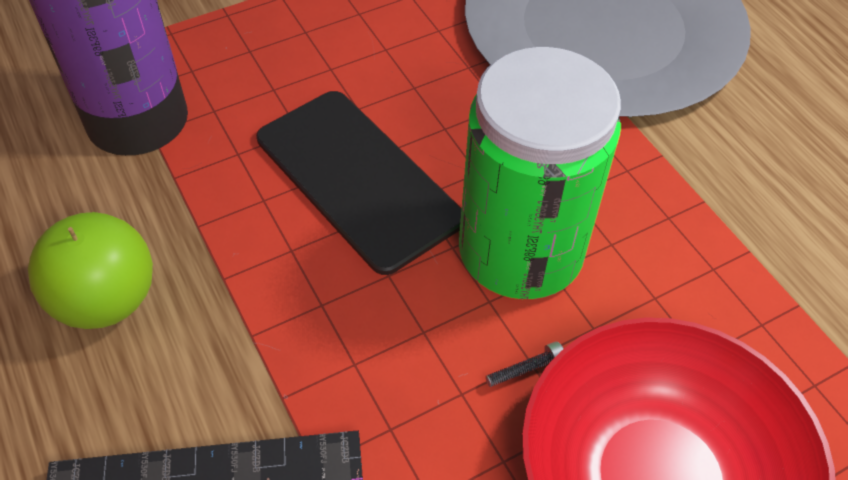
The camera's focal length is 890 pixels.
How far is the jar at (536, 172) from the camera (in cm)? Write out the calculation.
Actual size: about 8.0 cm
Endpoints: (466, 153), (602, 191)
Size in the image = sqrt((602 - 466)^2 + (191 - 153)^2) = 141 px
Depth = focal length * actual size / size in the image = 890 * 8.0 / 141 = 50.5 cm
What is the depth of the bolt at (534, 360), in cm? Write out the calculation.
Actual size: about 5.1 cm
Endpoints: (488, 384), (562, 347)
Size in the image = sqrt((562 - 488)^2 + (384 - 347)^2) = 83 px
Depth = focal length * actual size / size in the image = 890 * 5.1 / 83 = 54.7 cm
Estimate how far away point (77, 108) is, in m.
0.631
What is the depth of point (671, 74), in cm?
69.8
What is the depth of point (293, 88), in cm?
69.5
